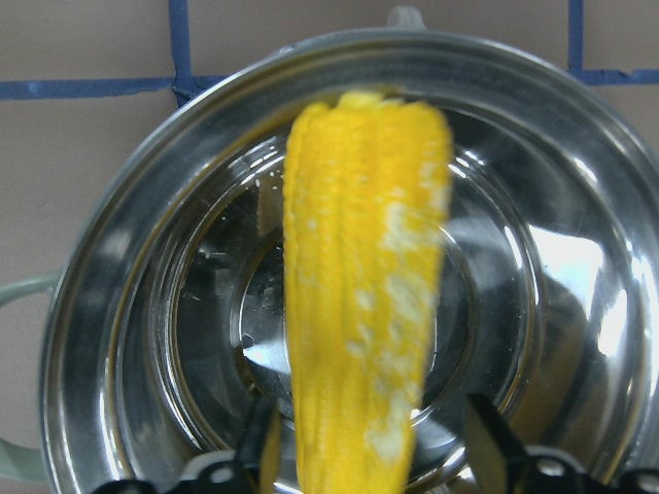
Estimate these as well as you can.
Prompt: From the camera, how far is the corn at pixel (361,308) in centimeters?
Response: Its depth is about 18.0cm.

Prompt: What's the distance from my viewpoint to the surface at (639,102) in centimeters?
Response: 29.6cm, roughly.

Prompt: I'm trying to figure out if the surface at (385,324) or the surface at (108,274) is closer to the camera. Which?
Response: Pretty sure it's the surface at (108,274).

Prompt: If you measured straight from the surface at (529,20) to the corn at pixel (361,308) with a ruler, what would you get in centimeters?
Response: Somewhere around 20.9cm.

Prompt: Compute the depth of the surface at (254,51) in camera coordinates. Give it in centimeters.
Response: Maybe 25.9cm.

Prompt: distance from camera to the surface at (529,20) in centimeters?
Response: It's about 27.8cm away.

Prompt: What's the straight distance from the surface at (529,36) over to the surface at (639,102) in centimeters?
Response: Somewhere around 8.4cm.

